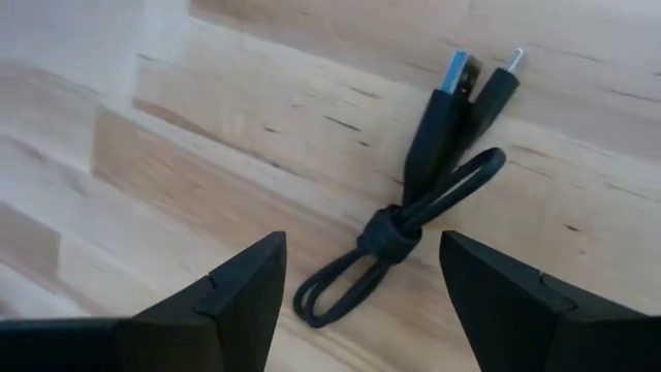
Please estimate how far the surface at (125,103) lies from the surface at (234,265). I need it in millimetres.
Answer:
About 136 millimetres.
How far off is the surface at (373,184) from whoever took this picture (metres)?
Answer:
Maybe 0.135 metres.
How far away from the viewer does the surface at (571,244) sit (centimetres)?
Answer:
About 11.7 centimetres.
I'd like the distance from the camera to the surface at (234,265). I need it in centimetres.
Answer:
The surface at (234,265) sits about 7.9 centimetres away.
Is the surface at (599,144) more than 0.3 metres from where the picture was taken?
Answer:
no
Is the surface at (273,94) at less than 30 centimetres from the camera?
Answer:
yes
